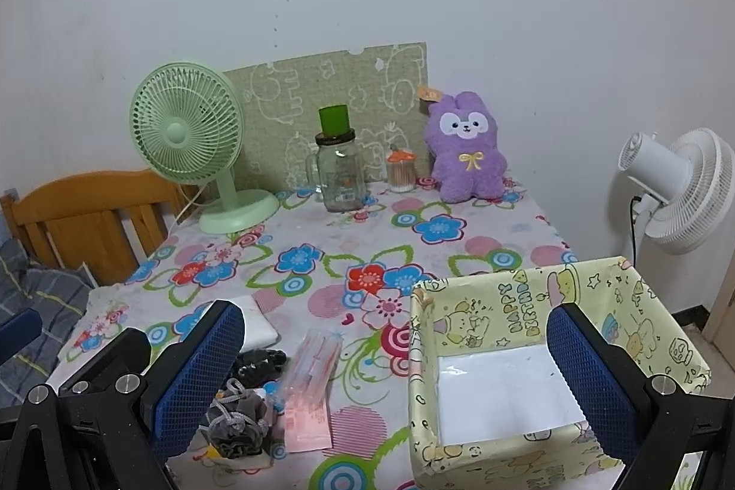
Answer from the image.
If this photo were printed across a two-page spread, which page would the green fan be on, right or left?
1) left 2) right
1) left
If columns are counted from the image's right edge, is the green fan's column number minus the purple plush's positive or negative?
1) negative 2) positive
2) positive
